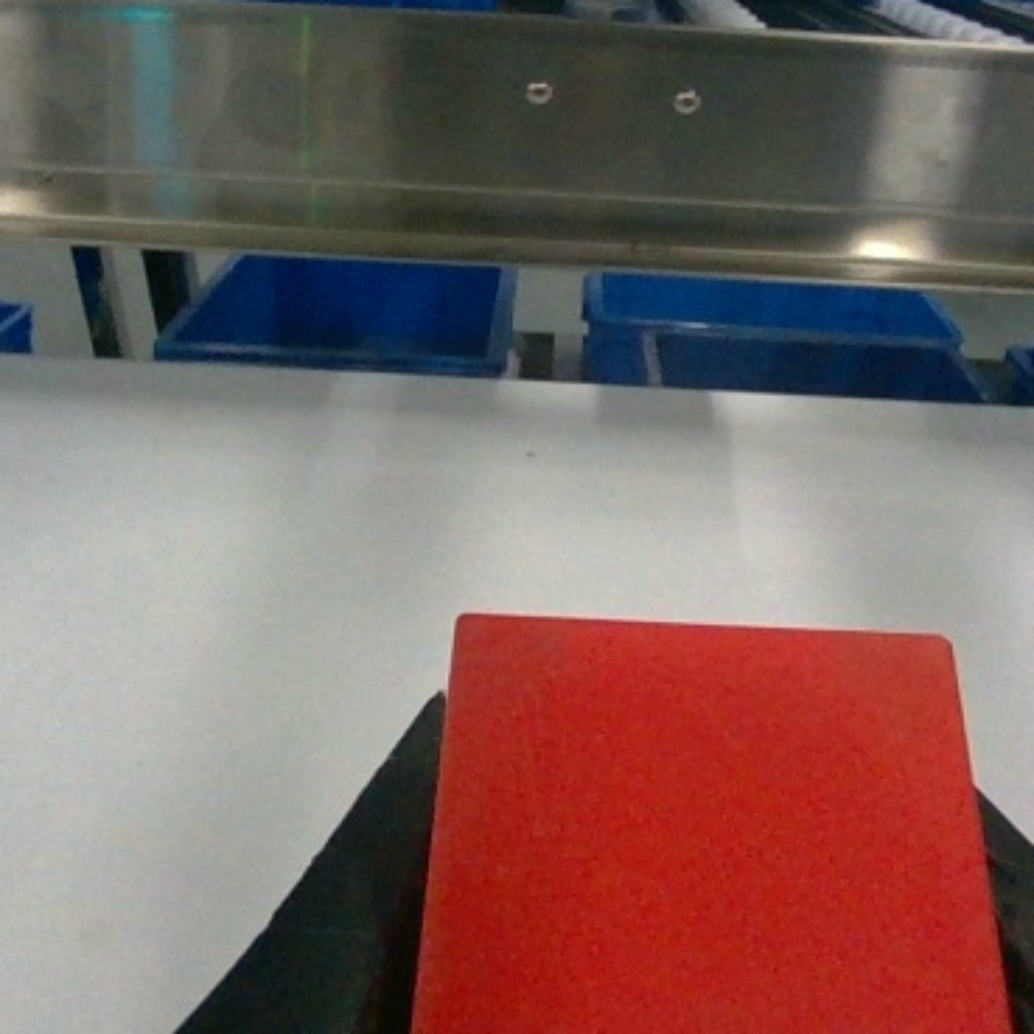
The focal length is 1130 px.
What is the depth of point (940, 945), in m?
0.071
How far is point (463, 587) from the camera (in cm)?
44.0
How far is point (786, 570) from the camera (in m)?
0.458
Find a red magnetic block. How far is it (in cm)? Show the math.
Location: (710, 898)
Opposite edges: (430, 875), (984, 875)
Size in pixels = 984 − 430 = 554 px
Real size ≈ 3.5 cm
Distance = focal length × real size ÷ size in pixels = 1130 × 3.5 ÷ 554 = 7.1 cm
